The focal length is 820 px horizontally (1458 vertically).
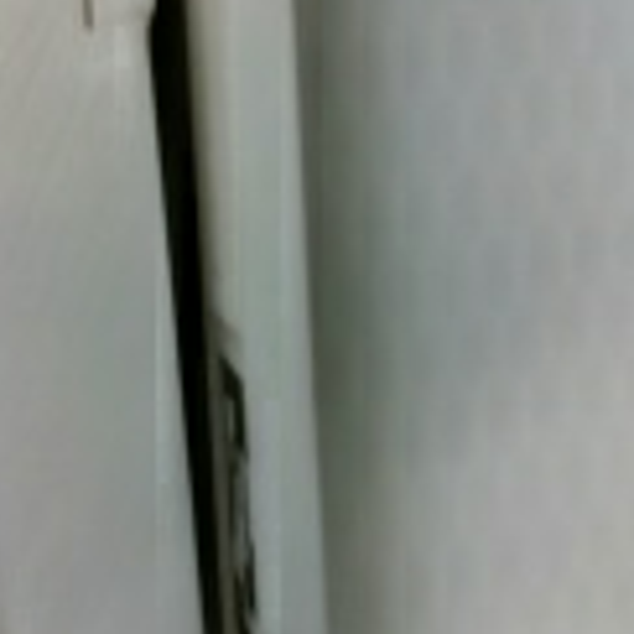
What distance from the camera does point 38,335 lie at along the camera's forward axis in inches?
3.05

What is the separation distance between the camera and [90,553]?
8.0 centimetres

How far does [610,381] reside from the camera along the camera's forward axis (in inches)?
3.63

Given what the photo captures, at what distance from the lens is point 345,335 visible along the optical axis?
0.085 m

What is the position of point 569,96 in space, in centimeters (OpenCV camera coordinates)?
(2.6, -1.3, 8.9)

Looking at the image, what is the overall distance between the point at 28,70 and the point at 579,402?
60mm

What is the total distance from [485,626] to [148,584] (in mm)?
37

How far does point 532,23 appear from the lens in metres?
0.088

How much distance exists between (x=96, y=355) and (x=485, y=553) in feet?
0.141

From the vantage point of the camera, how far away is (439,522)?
89mm

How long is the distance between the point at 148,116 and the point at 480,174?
0.114 ft

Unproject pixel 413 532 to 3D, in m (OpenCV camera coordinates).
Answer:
(0.010, 0.013, 0.088)

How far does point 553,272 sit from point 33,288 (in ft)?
0.176

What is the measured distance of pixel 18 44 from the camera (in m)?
0.076

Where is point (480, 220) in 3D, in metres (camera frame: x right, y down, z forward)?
(0.017, -0.006, 0.088)

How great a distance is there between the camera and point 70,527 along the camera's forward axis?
0.080m

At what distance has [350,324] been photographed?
0.279ft
